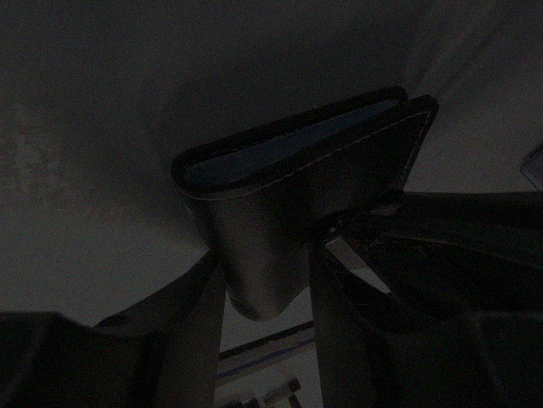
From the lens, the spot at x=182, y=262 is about 5.7 inches away.
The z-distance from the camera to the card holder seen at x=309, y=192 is 4.2 inches.
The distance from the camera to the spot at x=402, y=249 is 5.4 inches.
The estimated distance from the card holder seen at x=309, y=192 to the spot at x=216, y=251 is 1.4 inches.
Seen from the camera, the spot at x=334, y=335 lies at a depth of 3.5 inches.
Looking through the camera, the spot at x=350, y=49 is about 3.5 inches away.
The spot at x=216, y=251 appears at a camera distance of 4.7 inches.
